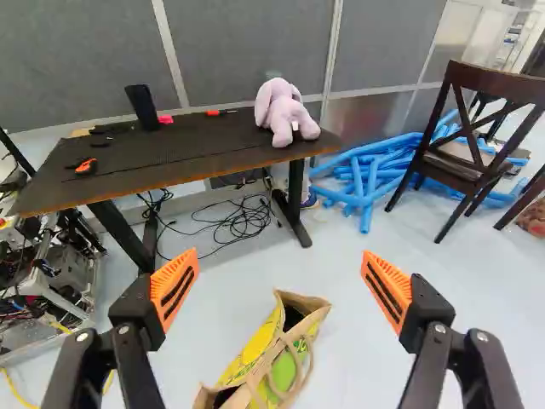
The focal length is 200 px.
Distance from point (338,69) to point (402,158)? (in centimeters) A rough figure will do. Answer in a sentence. Point (338,69) lies at a distance from point (402,158) of about 93 cm.
How far away from the viewer does point (341,227) sit? (in centimeters) A rough figure will do. Tell me briefly. Looking through the camera, point (341,227) is about 134 cm away.
Distance of the chair located at (464,166) relative to the table located at (200,152)? (in centimeters) A rough figure will do. Answer in a sentence. The table located at (200,152) and the chair located at (464,166) sit about 124 cm from each other.
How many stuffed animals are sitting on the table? There is one stuffed animal on the table.
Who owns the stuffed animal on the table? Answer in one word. Unknown
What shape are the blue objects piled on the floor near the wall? They are long and tube-shaped.
